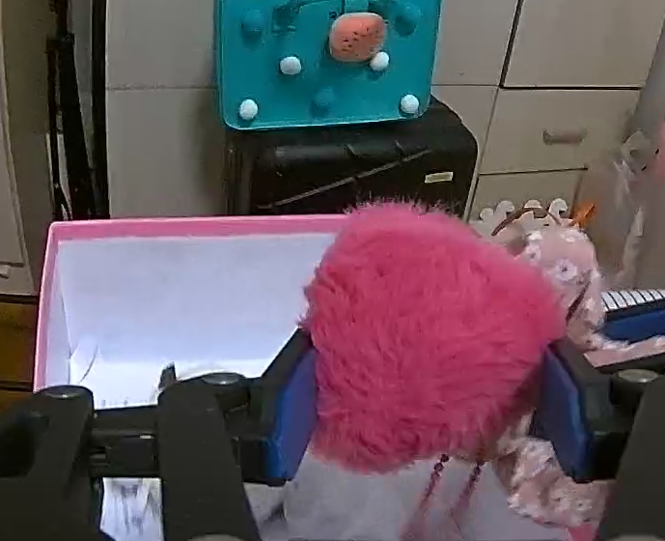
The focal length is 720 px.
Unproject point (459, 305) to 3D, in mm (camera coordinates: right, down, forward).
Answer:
(23, 7, 132)

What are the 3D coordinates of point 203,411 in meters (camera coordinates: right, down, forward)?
(-0.018, 0.020, 0.098)

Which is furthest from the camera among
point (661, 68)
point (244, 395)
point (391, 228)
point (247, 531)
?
point (661, 68)

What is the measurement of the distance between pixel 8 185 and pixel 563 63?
102.2 centimetres

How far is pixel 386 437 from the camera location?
13.8 cm

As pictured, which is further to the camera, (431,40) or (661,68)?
(661,68)

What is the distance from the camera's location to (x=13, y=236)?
4.104 feet

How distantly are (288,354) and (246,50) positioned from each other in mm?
778

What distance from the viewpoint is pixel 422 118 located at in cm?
101.7

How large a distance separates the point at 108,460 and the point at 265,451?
0.025m

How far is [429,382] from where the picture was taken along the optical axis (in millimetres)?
131

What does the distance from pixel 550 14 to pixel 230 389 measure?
46.89 inches

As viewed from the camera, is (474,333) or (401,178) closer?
(474,333)

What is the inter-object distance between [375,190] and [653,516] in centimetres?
94.0

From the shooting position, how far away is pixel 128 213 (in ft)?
3.817

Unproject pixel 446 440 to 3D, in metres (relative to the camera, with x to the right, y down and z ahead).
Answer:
(0.021, 0.033, 0.135)

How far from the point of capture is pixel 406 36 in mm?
898

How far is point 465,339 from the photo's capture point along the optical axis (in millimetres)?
131

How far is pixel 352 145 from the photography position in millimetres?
952

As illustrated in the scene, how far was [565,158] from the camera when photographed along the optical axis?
1.365m

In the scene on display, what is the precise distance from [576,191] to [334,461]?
4.518ft

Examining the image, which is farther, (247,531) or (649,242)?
(649,242)

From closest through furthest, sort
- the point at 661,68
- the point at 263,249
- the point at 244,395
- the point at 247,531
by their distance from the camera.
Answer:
the point at 247,531
the point at 244,395
the point at 263,249
the point at 661,68
